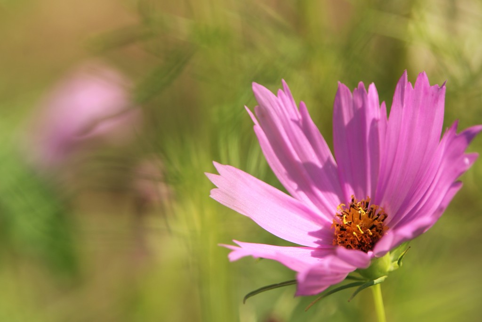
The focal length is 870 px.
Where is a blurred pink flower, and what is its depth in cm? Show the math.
Pixel: (82, 115)
Opposite edges: (28, 152), (128, 82)
Apparent size = sqrt((128 - 28)^2 + (152 - 82)^2) = 122 px
True size ≈ 5.6 cm
Depth = focal length * true size / apparent size = 870 * 5.6 / 122 = 39.9 cm
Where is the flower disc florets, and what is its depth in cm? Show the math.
Pixel: (358, 225)
Opposite edges: (333, 241), (382, 210)
Apparent size = sqrt((382 - 333)^2 + (241 - 210)^2) = 58 px
True size ≈ 1.3 cm
Depth = focal length * true size / apparent size = 870 * 1.3 / 58 = 19.5 cm
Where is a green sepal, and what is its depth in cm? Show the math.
Pixel: (385, 263)
Opposite edges: (363, 276), (409, 248)
Apparent size = sqrt((409 - 363)^2 + (276 - 248)^2) = 54 px
True size ≈ 1.0 cm
Depth = focal length * true size / apparent size = 870 * 1.0 / 54 = 16.1 cm
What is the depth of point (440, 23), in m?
0.280
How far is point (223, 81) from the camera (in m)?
0.255
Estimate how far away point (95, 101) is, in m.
0.416
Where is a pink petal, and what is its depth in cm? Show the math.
Pixel: (409, 144)
Opposite edges: (390, 226), (425, 75)
Apparent size = sqrt((425 - 390)^2 + (226 - 75)^2) = 155 px
True size ≈ 3.1 cm
Depth = focal length * true size / apparent size = 870 * 3.1 / 155 = 17.4 cm
